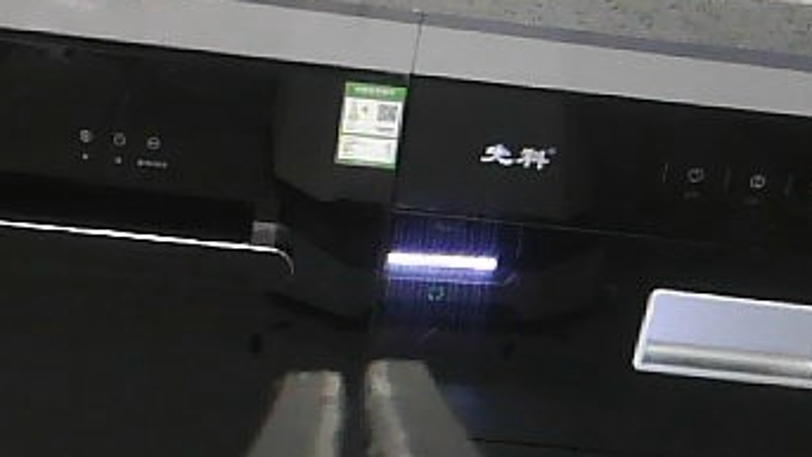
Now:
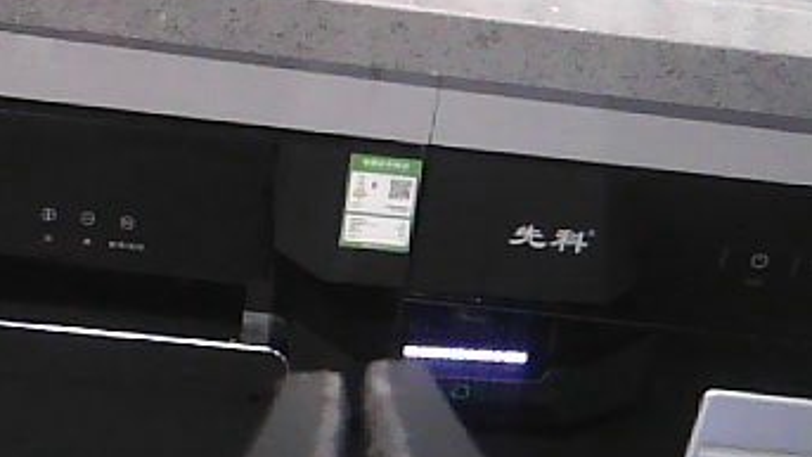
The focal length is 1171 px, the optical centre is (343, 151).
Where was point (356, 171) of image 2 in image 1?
[349, 97]
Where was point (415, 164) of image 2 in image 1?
[400, 91]
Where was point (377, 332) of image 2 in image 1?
[367, 242]
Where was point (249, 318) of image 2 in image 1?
[258, 227]
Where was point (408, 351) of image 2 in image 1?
[392, 258]
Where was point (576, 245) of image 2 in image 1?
[538, 162]
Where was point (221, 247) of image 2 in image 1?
[233, 165]
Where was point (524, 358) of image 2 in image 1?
[493, 263]
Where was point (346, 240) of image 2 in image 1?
[341, 158]
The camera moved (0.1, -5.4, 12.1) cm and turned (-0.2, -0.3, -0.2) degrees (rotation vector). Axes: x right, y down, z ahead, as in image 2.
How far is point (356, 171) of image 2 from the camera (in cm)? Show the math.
In image 1: (349, 97)
Lens distortion: small
With the camera's turn undone = (349, 97) rotated by (0.2, 0.3, 0.2) degrees = (355, 93)
Parallax in y = 93 − 171 = -78 px
Pixels from centre = 93 − 151 = -58 px
Depth = (focal length × move down − pixels from centre × move ahead) ÷ parallax = (1171 × (-5.4) − (-58) × 12.1) ÷ (-78) = (-6323.4 − (-701.8)) ÷ (-78) = -5621.6 ÷ (-78) = 72.1 cm
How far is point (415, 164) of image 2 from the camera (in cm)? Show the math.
In image 1: (400, 91)
Lens distortion: small
With the camera's turn undone = (400, 91) rotated by (0.2, 0.3, 0.2) degrees = (406, 87)
Parallax in y = 87 − 164 = -77 px
Pixels from centre = 87 − 151 = -64 px
Depth = (focal length × move down − pixels from centre × move ahead) ÷ parallax = (1171 × (-5.4) − (-64) × 12.1) ÷ (-77) = (-6323.4 − (-774.4)) ÷ (-77) = -5549 ÷ (-77) = 72.1 cm
